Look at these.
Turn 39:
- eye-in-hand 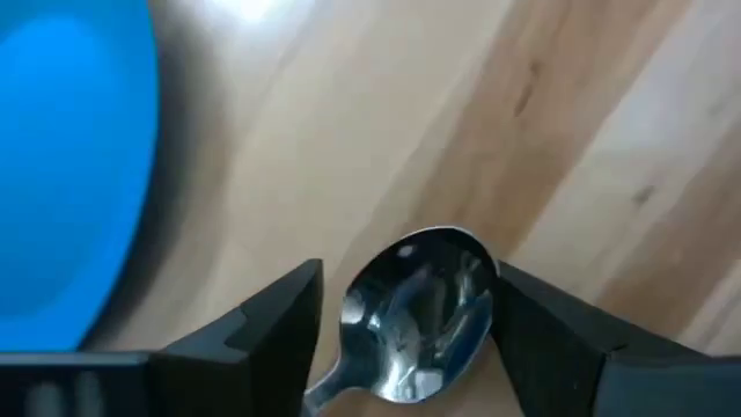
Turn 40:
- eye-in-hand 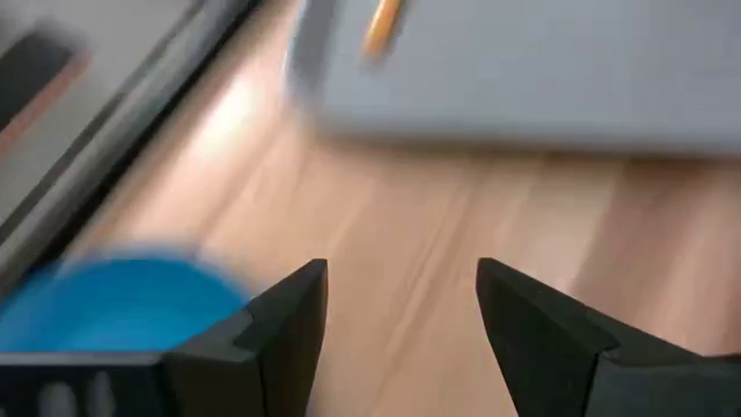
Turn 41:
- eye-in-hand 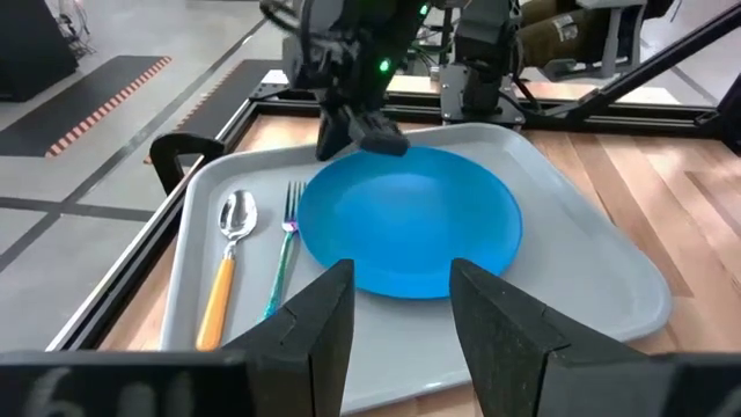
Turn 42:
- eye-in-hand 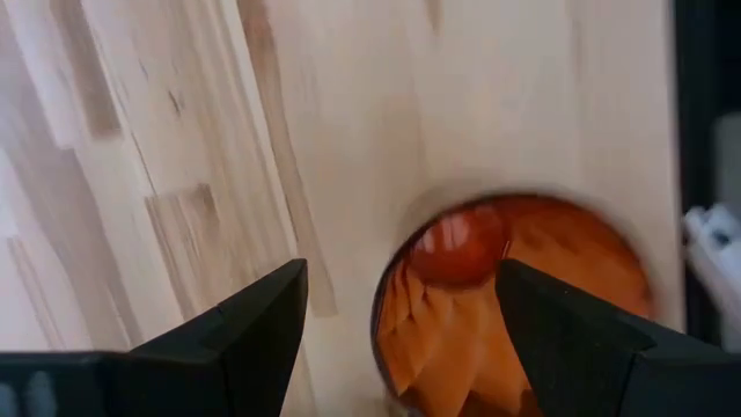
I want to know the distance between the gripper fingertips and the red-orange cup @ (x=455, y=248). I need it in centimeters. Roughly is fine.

about 13 cm

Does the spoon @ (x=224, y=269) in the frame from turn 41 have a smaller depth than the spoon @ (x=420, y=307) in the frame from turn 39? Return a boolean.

false

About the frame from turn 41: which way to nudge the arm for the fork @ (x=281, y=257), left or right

left

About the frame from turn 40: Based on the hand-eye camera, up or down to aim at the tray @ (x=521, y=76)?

up

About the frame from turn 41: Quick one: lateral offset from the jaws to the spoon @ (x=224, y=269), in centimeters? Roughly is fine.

left 16 cm

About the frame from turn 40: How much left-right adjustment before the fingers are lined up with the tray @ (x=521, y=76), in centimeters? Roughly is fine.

right 9 cm

